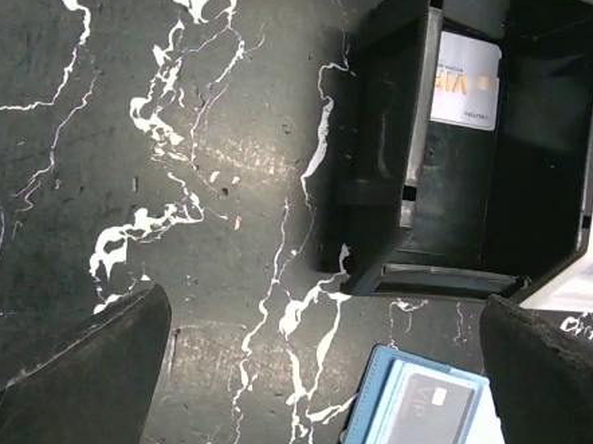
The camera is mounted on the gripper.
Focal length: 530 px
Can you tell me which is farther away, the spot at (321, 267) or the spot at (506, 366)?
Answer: spot at (321, 267)
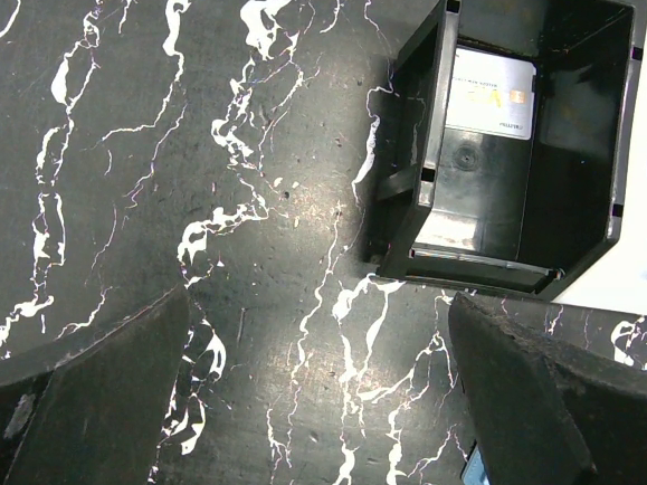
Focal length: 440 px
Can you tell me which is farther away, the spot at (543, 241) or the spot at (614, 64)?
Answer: spot at (543, 241)
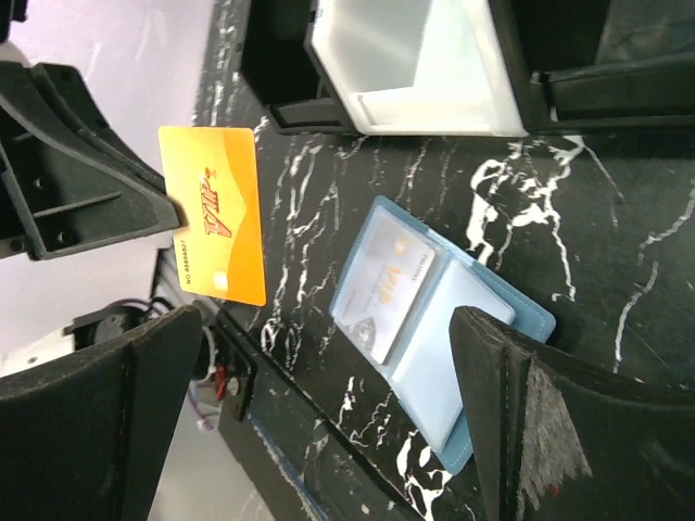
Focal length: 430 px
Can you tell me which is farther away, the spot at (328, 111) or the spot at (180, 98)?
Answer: spot at (180, 98)
